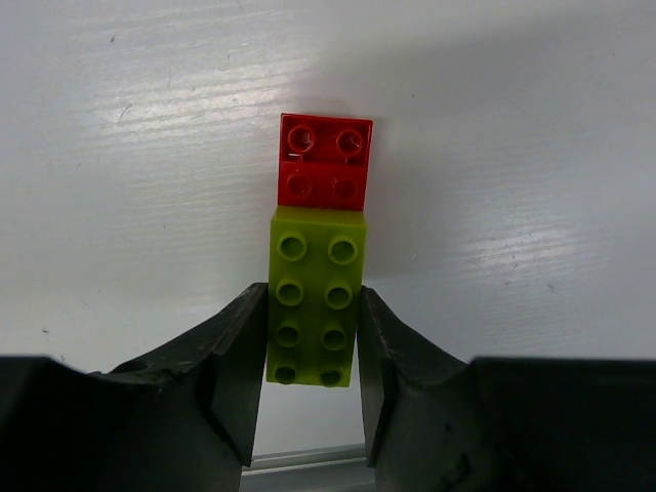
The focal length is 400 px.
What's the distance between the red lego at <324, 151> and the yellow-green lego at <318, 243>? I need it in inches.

1.3

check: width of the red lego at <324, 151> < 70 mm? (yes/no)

yes

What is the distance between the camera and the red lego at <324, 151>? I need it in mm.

139

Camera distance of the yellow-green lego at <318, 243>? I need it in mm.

130

